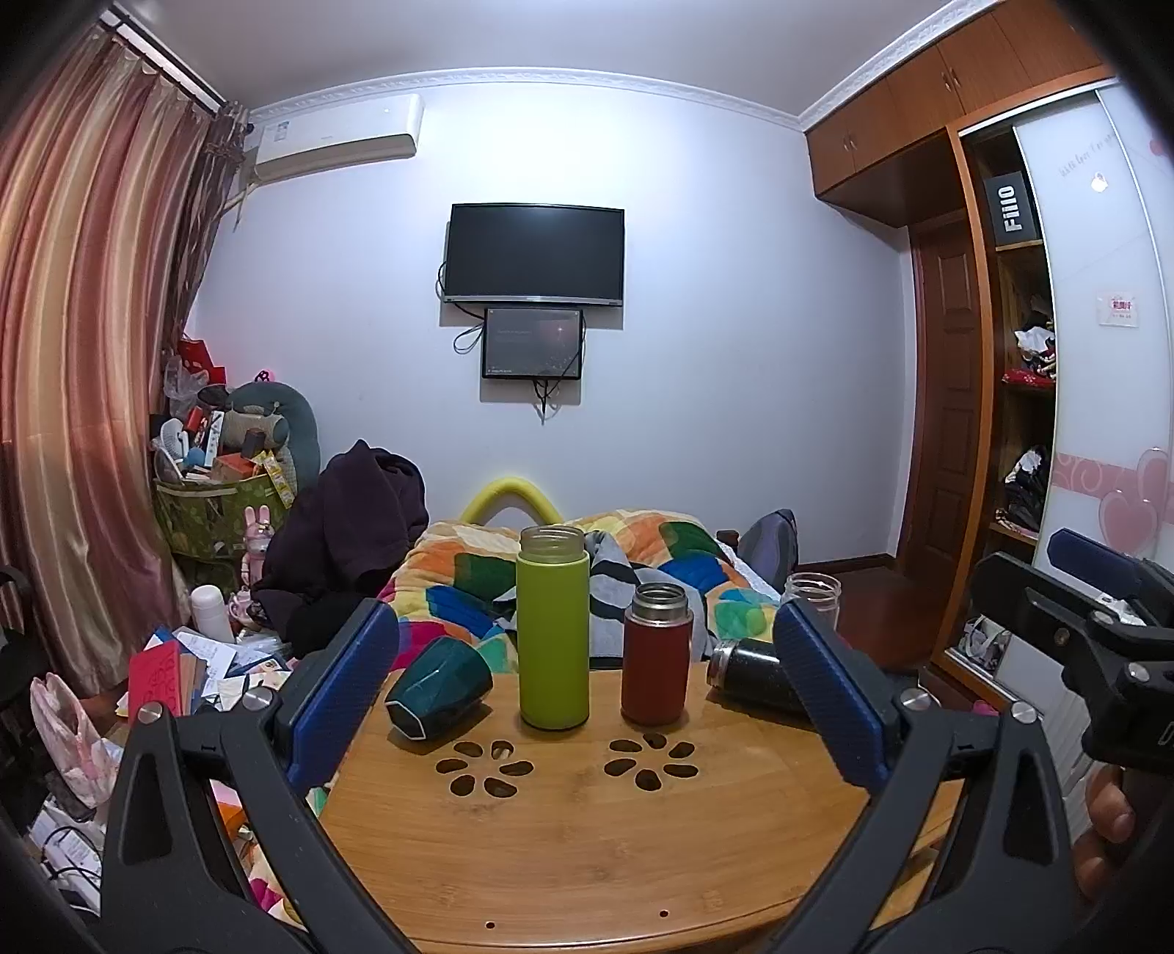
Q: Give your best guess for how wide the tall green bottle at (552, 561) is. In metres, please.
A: 0.060 metres or so.
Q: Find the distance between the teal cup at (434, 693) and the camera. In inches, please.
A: I'd estimate 13.1 inches.
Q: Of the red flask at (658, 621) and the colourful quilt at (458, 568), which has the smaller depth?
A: That would be the red flask.
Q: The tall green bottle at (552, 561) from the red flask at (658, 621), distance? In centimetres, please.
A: Somewhere around 10.4 centimetres.
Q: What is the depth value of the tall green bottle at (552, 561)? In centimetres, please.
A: 35.2 centimetres, roughly.
